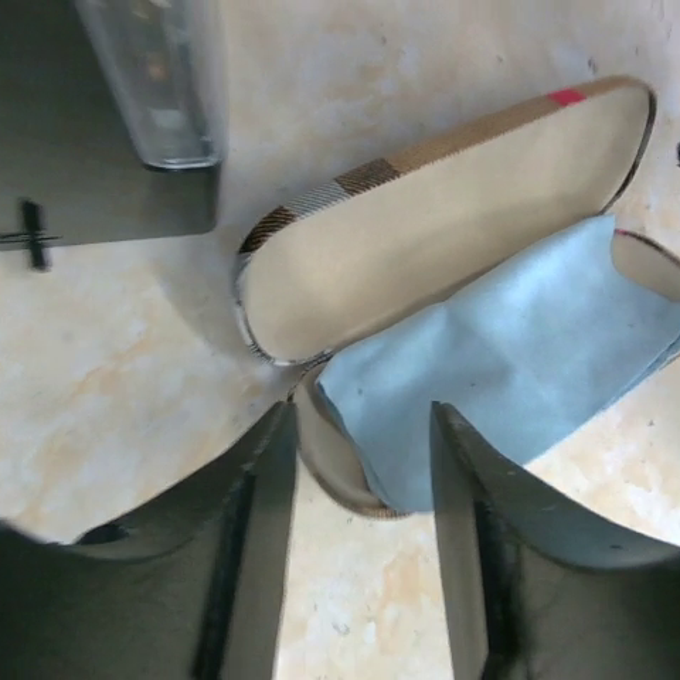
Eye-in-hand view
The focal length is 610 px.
Q: lateral offset of the light blue cloth seen at column 550, row 336 from the end effector's fingertips. [cm] Tell me briefly.
Answer: Best guess: 6.2 centimetres to the right.
What advance is still needed to bring the fingertips level with the light blue cloth seen at column 550, row 336? [cm] Tell me briefly.
Answer: About 5.1 centimetres along the axis.
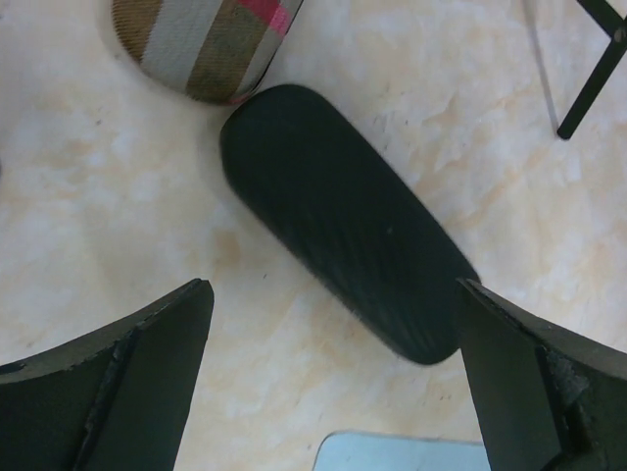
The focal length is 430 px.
Q: lateral offset of the thin black bar seen at column 622, row 36 from the end effector's fingertips. [cm] Tell me briefly.
Answer: Best guess: 14.5 centimetres to the right.
What advance is still needed to bring the fingertips level with the thin black bar seen at column 622, row 36? [cm] Tell me briefly.
Answer: About 12.9 centimetres along the axis.
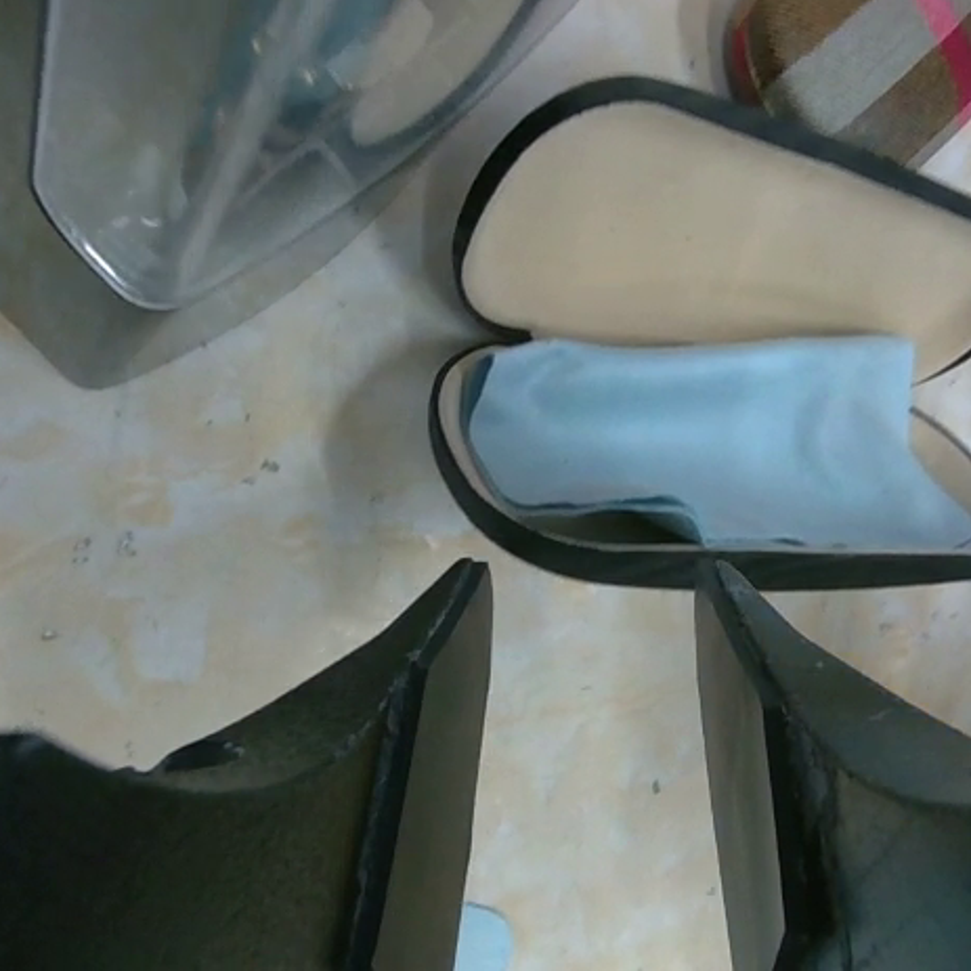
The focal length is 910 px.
Q: lateral offset of the light blue cloth seen at column 741, row 441 from the end effector's fingertips. [cm] Tell me briefly.
Answer: Best guess: 3.5 centimetres to the right.
What advance is still needed to bring the fingertips level with the light blue cloth seen at column 741, row 441? [cm] Tell me briefly.
Answer: About 6.0 centimetres along the axis.
